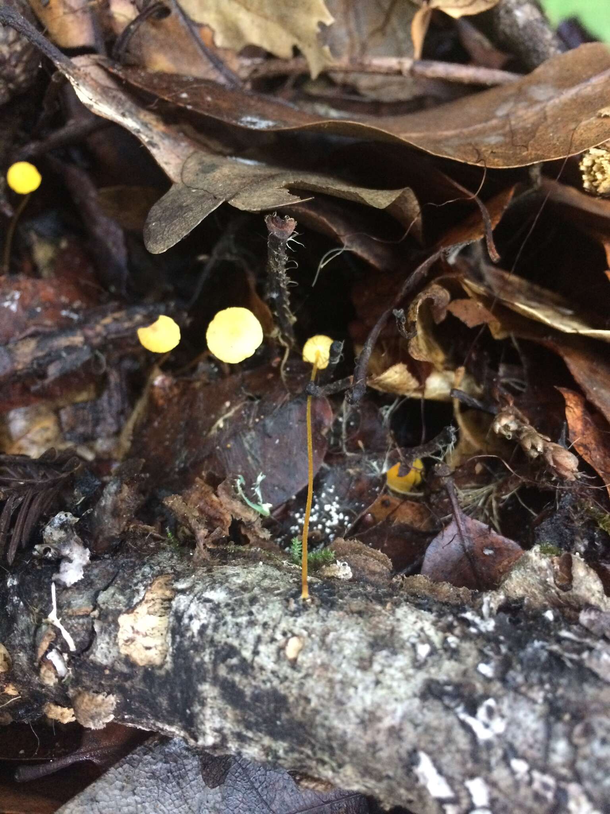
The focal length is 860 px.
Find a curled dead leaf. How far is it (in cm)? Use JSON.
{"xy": [469, 555], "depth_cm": 12.0}
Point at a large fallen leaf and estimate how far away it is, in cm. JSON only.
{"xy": [204, 167], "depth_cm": 13.1}
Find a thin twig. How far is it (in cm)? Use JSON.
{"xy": [383, 68], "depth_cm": 14.8}
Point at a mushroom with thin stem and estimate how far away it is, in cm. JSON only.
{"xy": [318, 361], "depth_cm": 13.2}
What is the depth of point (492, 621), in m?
0.10
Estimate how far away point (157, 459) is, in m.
0.14
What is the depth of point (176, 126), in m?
0.14
